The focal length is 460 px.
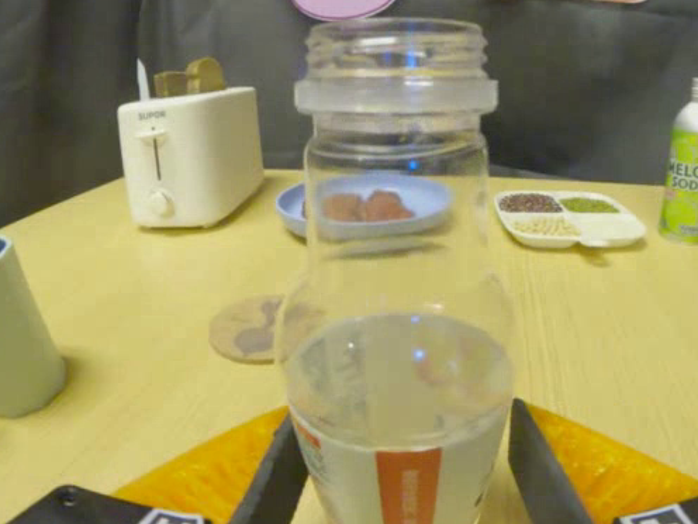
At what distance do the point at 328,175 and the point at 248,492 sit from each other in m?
0.086

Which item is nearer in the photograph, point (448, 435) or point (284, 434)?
point (448, 435)

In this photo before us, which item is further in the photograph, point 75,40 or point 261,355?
point 75,40

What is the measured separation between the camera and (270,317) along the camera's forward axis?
0.327 meters

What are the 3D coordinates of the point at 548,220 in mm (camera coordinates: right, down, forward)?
(198, -46, 428)

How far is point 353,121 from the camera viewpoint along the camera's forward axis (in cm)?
7.9

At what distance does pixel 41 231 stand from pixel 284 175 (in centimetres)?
41.6

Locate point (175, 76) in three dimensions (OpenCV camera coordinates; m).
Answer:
(-0.241, -0.273, 0.536)

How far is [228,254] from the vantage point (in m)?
0.449

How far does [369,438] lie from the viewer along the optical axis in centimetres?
9.4

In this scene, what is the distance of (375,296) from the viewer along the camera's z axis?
0.091 m

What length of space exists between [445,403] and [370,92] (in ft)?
0.238

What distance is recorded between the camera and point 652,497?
7.7 cm

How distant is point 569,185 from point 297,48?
0.602m

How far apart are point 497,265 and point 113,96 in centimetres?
93.8

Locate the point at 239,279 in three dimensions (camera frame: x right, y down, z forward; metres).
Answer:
(-0.095, 0.018, 0.392)

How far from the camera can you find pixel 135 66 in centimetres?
90.5

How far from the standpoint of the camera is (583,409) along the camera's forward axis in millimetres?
206

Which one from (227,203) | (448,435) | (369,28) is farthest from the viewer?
(227,203)

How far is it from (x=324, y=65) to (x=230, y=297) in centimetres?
30.6

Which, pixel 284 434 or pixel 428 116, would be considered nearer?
pixel 428 116

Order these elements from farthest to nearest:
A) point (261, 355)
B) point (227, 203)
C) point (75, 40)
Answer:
point (75, 40), point (227, 203), point (261, 355)

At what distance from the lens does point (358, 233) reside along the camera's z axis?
0.283 ft
